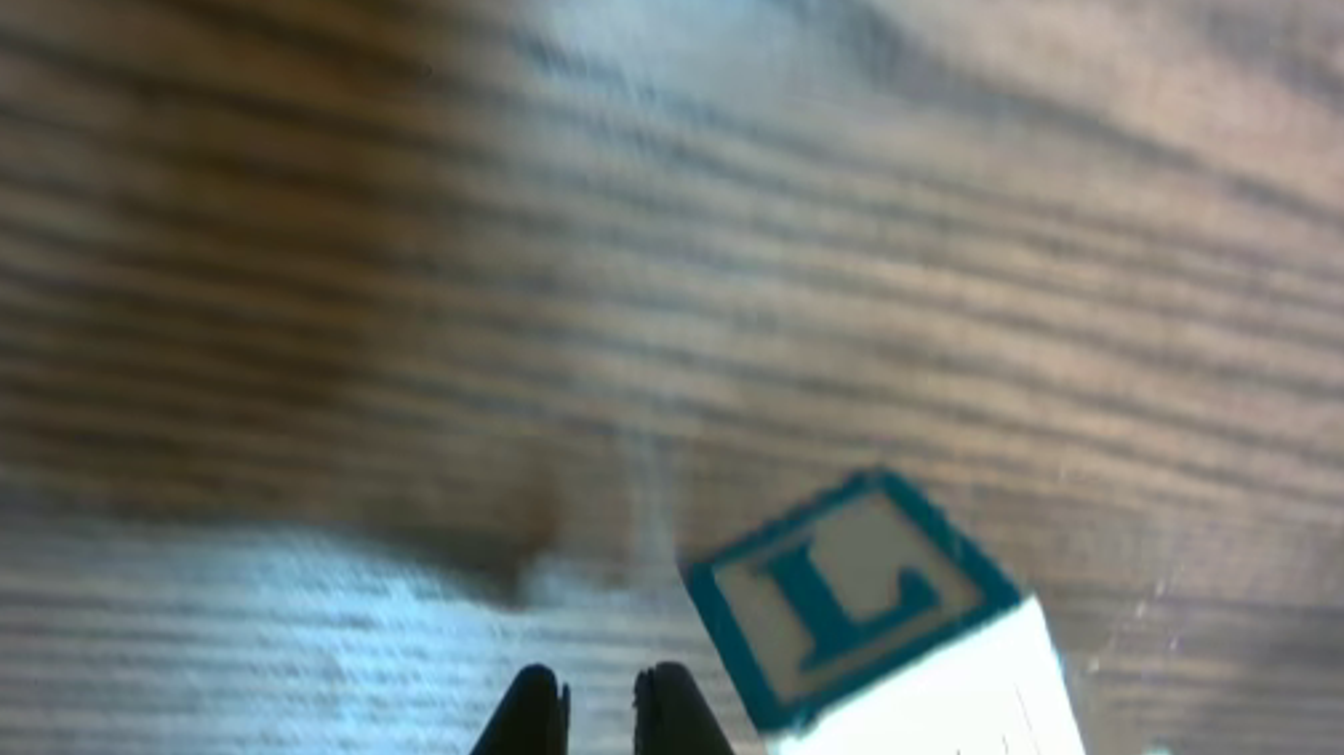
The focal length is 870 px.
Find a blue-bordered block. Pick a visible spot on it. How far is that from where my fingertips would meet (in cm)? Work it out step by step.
Where the fingertips would meet: at (581, 711), depth ~ 9.5 cm
Blue-bordered block: at (857, 580), depth ~ 9.5 cm
Ahead = object depth - fingertip depth = 9.5 - 9.5 = 0.0 cm
Right of the fingertips ~ 3.0 cm
Down from the fingertips ~ -1.4 cm
Distance = sqrt(ahead**2 + right**2 + down**2) = sqrt(0.0**2 + 3.0**2 + (-1.4)**2) = 3.3 cm
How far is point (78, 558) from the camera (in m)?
0.093
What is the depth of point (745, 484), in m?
0.106
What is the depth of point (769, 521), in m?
0.109
